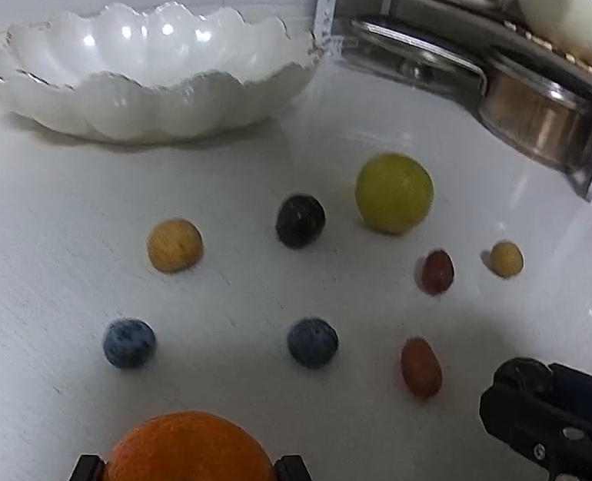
Operator: depth from camera for the point at column 254, row 319
[A] 461mm [B] 103mm [C] 49mm [D] 218mm
Robot: D
Operator: i need the depth for the point at column 38, row 474
[A] 136mm [B] 69mm [C] 35mm [D] 18mm
Robot: A
Operator: Please give distance of the point at column 324, row 257 from the point at column 38, row 474.
[A] 726mm [B] 184mm [C] 365mm
Robot: B
